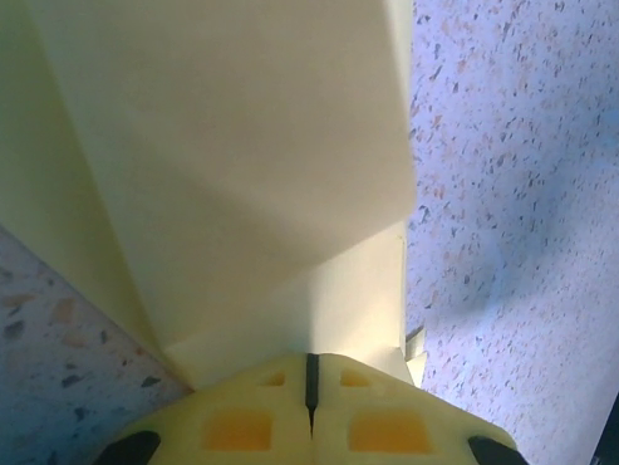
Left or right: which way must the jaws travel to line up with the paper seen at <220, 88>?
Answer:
left
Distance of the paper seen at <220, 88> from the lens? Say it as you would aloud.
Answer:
six centimetres
